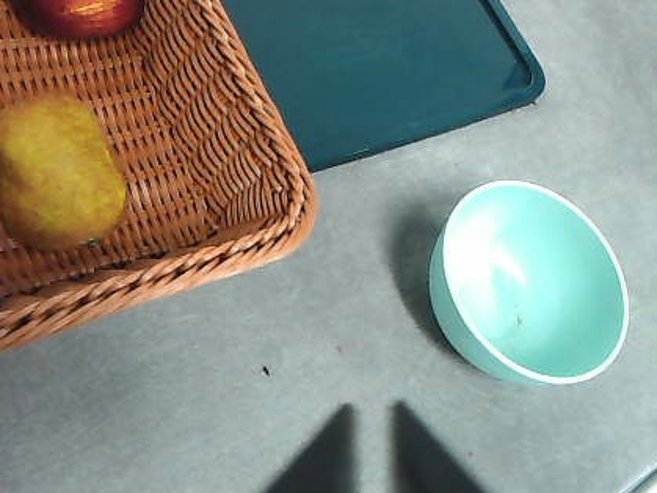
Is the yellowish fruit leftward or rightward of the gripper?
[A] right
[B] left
B
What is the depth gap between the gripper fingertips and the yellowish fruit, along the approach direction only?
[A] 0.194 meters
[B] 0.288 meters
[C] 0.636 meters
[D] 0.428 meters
A
